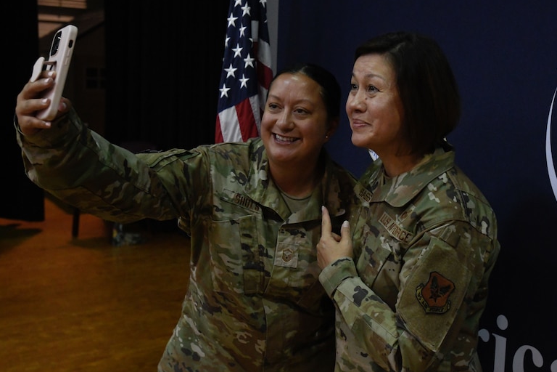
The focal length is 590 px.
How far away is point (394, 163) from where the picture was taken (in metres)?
1.38

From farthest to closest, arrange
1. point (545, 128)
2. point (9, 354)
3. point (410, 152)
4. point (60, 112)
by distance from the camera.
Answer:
point (9, 354) > point (545, 128) > point (410, 152) > point (60, 112)

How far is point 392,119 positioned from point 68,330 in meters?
2.62

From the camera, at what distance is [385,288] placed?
130cm

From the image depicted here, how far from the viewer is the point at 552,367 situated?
1.70m

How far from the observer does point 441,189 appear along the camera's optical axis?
1236 mm

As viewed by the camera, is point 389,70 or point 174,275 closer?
point 389,70

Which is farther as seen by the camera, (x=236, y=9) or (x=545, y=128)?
(x=236, y=9)

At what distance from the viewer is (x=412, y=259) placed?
1.20 m

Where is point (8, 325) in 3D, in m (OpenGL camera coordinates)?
(-1.53, -0.79, -3.33)

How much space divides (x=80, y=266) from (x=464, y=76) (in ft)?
11.1

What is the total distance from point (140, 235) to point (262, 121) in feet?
12.6

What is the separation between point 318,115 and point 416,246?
1.75ft

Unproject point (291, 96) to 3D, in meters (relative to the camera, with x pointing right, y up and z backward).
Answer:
(0.04, 0.24, -1.57)

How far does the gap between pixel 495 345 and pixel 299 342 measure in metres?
0.70

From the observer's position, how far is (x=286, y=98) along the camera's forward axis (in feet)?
5.15

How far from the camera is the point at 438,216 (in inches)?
46.7

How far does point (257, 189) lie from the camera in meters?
1.59

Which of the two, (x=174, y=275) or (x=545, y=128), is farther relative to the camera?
(x=174, y=275)

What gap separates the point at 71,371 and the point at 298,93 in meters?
2.02

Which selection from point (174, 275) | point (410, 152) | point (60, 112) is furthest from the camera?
point (174, 275)

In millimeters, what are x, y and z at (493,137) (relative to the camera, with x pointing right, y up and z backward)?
(676, 152, -1836)

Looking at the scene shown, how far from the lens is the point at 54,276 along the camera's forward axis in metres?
4.15
